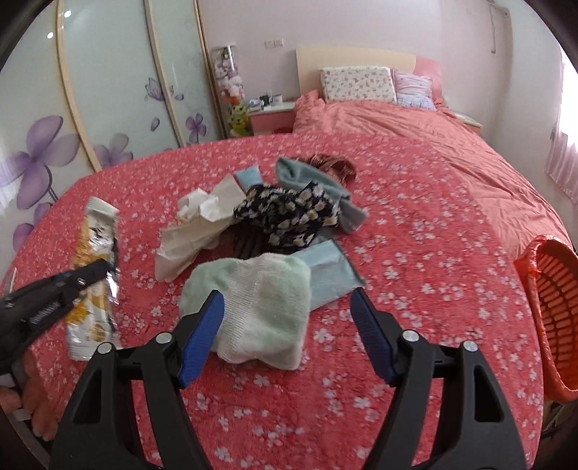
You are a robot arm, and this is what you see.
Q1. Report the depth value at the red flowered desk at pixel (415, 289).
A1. about 16.0 cm

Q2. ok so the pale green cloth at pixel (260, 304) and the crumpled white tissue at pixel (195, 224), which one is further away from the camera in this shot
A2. the crumpled white tissue

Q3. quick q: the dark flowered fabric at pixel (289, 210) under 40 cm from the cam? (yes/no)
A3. yes

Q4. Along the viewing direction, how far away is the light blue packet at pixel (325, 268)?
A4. about 17.1 cm

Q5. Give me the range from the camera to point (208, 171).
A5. about 34.5 cm

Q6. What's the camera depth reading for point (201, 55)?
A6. about 144.5 cm

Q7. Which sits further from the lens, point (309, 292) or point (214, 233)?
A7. point (214, 233)

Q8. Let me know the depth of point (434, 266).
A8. about 17.2 cm

